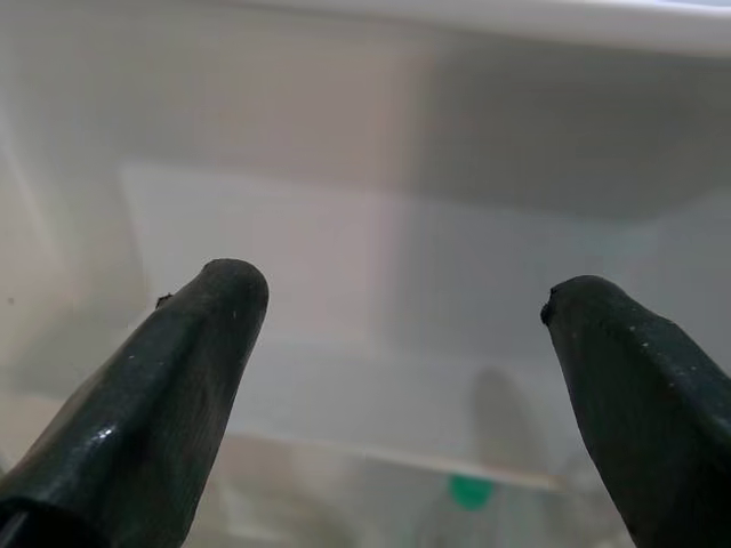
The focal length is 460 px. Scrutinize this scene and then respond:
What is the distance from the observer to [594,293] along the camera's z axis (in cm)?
8.5

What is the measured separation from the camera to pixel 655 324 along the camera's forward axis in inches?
2.79

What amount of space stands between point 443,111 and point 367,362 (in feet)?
0.46

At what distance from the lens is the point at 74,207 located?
9.75 inches

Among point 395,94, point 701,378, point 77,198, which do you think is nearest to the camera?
point 701,378

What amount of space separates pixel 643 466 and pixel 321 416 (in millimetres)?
182

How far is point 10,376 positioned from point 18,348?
1.5 centimetres

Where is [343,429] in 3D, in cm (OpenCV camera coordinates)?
(-1.2, 7.9, 22.8)

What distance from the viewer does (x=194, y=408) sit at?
6.6cm

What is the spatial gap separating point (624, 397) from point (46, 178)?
273 mm

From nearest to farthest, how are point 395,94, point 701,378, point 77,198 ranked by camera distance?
point 701,378, point 395,94, point 77,198

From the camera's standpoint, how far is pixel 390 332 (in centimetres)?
25.3

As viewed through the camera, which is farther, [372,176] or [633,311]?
[372,176]

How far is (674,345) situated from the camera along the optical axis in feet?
0.22

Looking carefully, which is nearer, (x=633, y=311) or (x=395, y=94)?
(x=633, y=311)

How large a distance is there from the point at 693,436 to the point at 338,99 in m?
0.16

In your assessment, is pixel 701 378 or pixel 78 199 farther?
pixel 78 199

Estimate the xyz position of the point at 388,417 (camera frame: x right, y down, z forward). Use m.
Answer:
(0.011, 0.074, 0.232)

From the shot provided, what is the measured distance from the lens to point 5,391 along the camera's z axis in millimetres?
254

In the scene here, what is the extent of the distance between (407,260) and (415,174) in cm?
4.6

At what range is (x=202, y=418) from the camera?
7.0 centimetres

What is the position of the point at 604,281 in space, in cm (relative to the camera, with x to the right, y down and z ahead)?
(4.6, 0.2, 8.9)

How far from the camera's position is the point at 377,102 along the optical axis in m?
0.18
